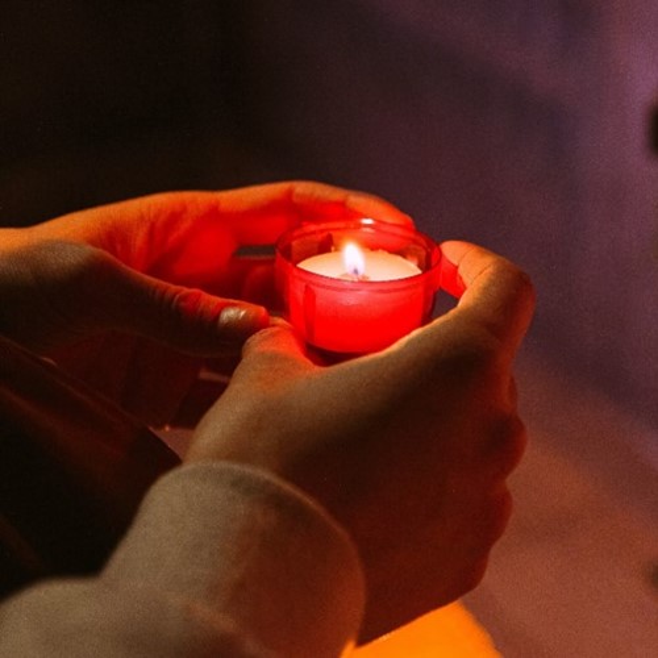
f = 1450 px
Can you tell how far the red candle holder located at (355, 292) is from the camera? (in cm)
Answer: It's about 43 centimetres away.
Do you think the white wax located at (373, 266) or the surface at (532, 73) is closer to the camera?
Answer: I'd say the white wax located at (373, 266).
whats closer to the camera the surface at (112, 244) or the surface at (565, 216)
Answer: The surface at (112, 244).
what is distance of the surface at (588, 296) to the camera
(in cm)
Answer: Around 63 centimetres.
